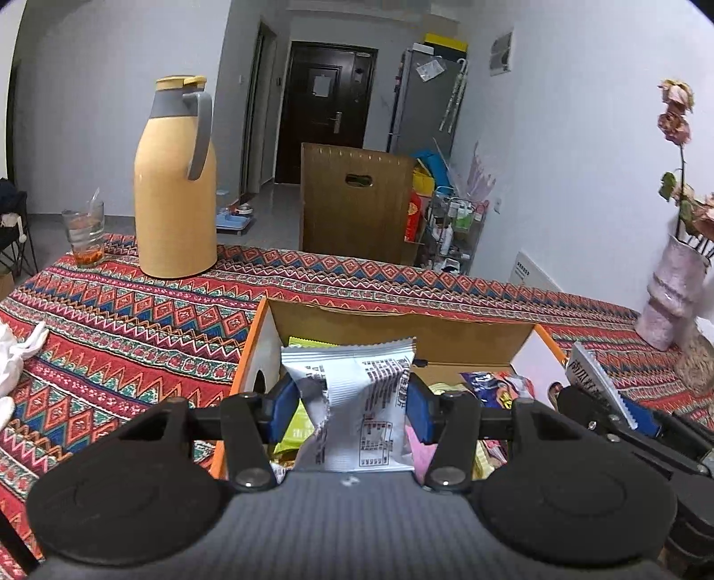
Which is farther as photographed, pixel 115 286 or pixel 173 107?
pixel 115 286

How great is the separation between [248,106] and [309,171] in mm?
2754

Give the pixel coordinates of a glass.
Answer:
(85, 237)

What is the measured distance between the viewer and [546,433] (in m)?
0.082

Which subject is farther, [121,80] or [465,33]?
[465,33]

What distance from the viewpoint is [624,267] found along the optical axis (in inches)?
30.48

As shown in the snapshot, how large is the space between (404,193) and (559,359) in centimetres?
90.2

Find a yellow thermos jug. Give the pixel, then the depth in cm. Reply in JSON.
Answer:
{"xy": [174, 187], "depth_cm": 40.3}

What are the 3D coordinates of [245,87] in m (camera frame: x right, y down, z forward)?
(-1.032, -2.037, 2.640)

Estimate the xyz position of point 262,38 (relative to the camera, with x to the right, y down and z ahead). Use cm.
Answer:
(-98.2, -285.1, 274.8)

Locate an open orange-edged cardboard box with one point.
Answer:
(401, 330)

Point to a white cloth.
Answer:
(18, 357)

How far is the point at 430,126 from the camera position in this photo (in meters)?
2.596

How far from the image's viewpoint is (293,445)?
239 millimetres

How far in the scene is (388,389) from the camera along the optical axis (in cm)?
13.2

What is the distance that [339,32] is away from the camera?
3.404 metres

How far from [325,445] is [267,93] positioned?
4162mm

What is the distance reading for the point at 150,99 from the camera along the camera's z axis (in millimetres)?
1990

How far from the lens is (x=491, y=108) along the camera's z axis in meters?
1.846

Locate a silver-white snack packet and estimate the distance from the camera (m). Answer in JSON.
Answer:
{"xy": [357, 401], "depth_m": 0.128}

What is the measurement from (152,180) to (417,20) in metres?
4.479

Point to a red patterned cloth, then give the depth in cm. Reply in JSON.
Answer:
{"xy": [134, 321], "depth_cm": 36.2}

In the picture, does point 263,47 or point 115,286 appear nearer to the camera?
point 115,286
